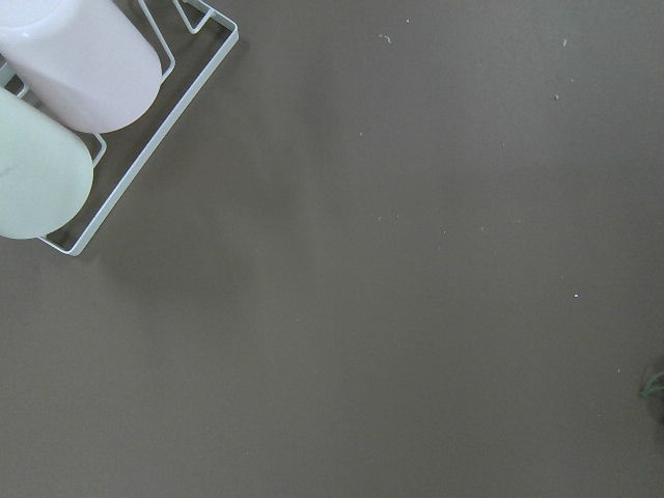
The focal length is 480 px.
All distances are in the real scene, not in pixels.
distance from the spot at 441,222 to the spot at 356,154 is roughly 9.0 centimetres
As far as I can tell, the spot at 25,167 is 24.7 centimetres from the camera.
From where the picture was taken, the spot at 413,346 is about 38.1 centimetres away.
